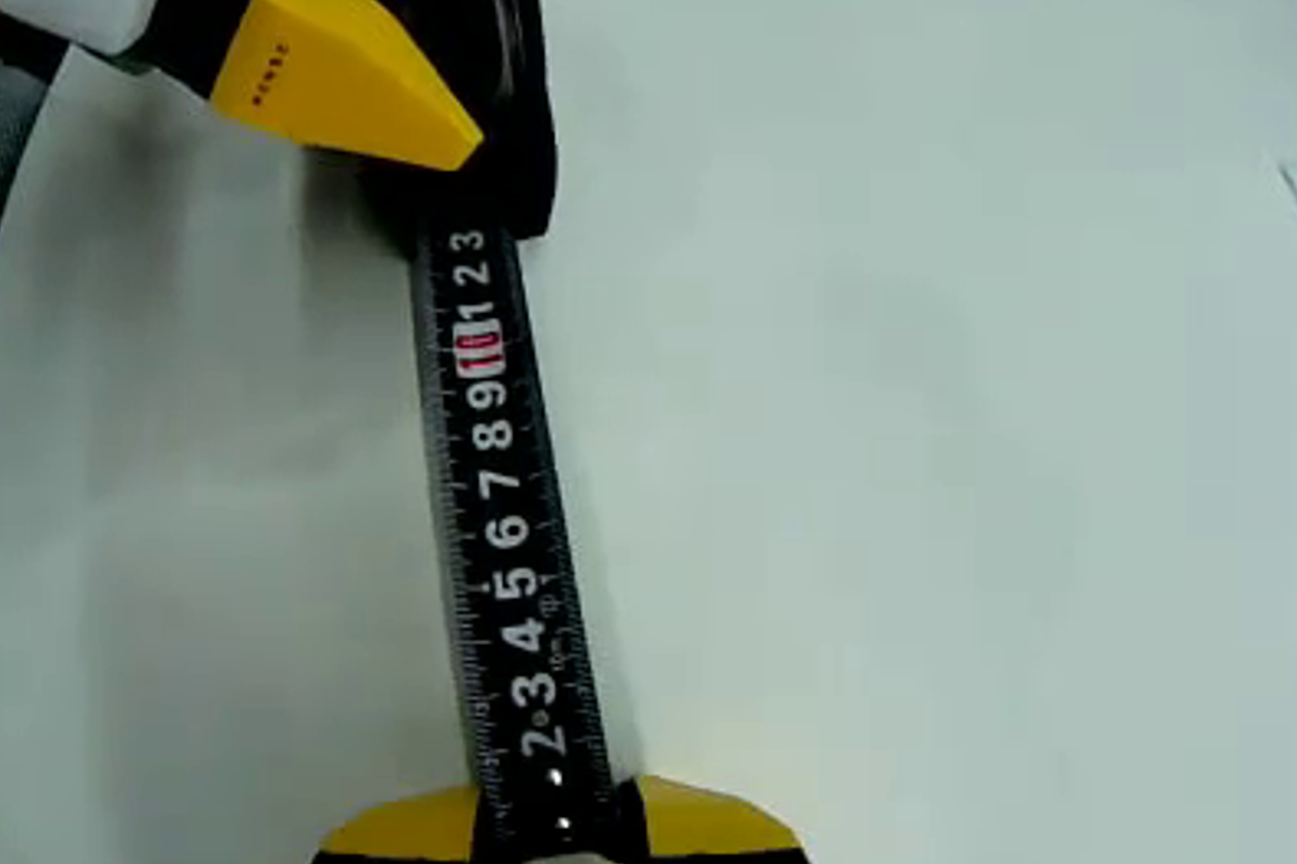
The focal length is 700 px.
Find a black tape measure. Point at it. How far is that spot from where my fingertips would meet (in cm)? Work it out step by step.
Where the fingertips would meet: at (584, 773), depth ≈ 12.5 cm
Black tape measure: at (523, 661), depth ≈ 11.8 cm
Forward = object depth - fingertip depth = 11.8 - 12.5 = -0.7 cm
Right of the fingertips ≈ -1.1 cm
Down from the fingertips ≈ -2.6 cm
Distance = √(forward² + right² + down²) = √((-0.7)² + (-1.1)² + (-2.6)²) = 2.9 cm
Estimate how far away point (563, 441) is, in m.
0.149
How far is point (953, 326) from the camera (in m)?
0.155
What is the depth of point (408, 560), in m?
0.142
